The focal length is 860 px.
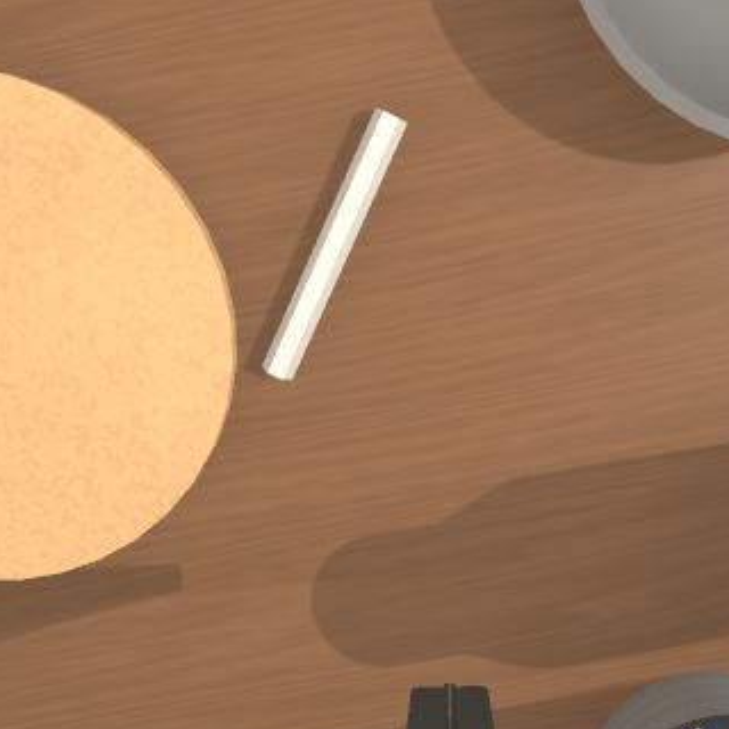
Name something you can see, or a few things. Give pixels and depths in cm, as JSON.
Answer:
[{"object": "coaster", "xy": [1, 326], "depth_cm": 17.5}]

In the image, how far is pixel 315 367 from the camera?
17.7 cm

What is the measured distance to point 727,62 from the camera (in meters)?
0.149

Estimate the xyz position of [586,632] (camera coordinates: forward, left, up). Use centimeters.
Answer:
(18.8, -4.9, -5.9)

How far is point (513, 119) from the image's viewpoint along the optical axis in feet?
0.530

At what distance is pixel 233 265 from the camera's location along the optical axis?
6.80 inches

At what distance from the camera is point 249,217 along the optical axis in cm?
17.0

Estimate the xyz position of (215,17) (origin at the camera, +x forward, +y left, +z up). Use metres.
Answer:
(0.161, 0.028, 0.065)

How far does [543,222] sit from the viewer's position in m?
0.166

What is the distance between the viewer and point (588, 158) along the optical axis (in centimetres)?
16.2

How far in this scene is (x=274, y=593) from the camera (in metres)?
0.191
